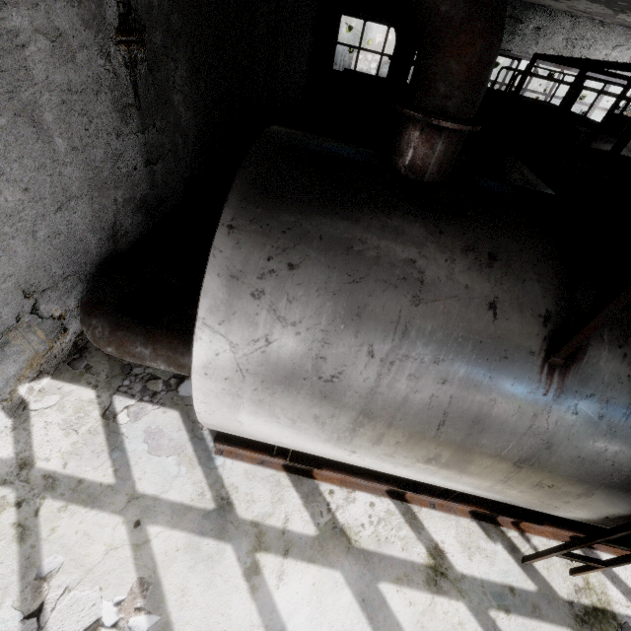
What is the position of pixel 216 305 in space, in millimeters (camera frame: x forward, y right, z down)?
(2363, -742, -78)

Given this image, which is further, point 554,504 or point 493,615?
point 493,615

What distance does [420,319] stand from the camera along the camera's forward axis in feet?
7.67

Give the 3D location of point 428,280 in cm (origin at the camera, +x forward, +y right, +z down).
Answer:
(236, 84, -26)

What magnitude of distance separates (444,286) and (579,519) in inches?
120

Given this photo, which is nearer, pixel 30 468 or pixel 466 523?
pixel 30 468

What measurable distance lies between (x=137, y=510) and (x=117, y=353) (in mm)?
1915

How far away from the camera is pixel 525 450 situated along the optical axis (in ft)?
8.35

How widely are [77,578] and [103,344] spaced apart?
2.50 m

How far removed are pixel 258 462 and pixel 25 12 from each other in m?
5.68

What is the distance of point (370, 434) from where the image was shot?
8.83ft

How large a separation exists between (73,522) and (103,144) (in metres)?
4.96

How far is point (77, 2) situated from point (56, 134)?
1.53m

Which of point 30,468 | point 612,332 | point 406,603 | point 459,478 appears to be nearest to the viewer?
point 612,332

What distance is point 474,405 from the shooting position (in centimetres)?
243

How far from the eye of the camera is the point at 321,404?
8.44ft

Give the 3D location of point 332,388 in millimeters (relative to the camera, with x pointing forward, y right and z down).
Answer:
(2496, 137, 581)

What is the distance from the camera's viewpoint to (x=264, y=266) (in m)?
2.34

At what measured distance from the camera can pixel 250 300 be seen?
2.35m

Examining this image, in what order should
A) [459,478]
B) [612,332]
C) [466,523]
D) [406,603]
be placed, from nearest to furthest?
[612,332] → [459,478] → [406,603] → [466,523]

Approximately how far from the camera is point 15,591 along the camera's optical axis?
10.2 ft

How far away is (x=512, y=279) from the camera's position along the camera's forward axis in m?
2.38

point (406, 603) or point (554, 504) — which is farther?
point (406, 603)
